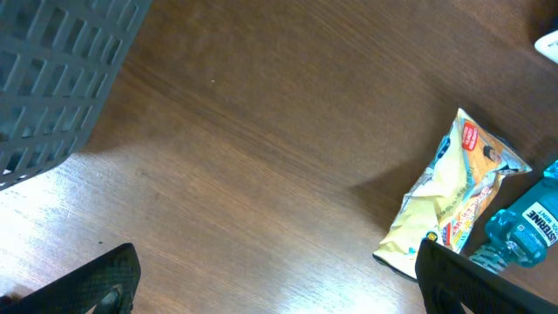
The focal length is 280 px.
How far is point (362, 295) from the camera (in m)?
0.378
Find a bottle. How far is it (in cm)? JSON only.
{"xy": [521, 227], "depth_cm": 33.5}
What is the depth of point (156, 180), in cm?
34.4
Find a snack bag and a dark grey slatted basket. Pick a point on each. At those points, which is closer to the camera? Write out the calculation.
Snack bag: at (450, 195), depth: about 32.1 cm
Dark grey slatted basket: at (66, 37), depth: about 19.8 cm
Compare the depths: 19.8 < 32.1
Closer: dark grey slatted basket
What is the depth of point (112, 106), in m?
0.331
